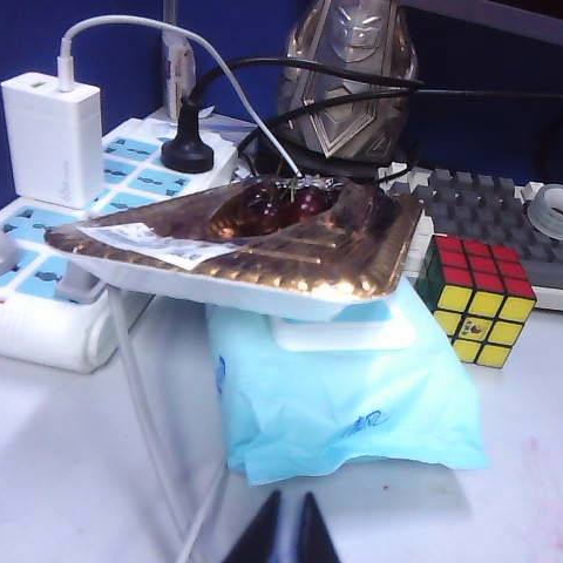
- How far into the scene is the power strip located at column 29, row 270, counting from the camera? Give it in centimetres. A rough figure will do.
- approx. 28 cm
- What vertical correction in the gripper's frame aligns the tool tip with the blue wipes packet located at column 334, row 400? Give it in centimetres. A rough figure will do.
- down 8 cm
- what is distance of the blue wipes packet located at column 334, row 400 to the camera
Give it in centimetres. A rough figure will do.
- approx. 23 cm
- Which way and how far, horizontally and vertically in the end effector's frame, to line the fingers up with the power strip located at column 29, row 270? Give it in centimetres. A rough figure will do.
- left 16 cm, down 5 cm
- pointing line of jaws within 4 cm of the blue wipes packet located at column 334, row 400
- no
